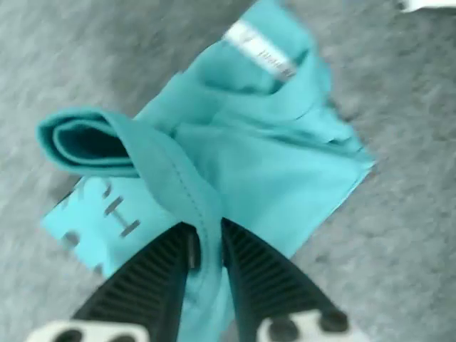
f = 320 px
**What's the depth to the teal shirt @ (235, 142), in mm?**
167 millimeters

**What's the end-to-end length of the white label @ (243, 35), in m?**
0.04 meters

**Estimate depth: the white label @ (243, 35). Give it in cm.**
16 centimeters

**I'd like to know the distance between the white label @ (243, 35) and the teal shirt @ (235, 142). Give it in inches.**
2 inches

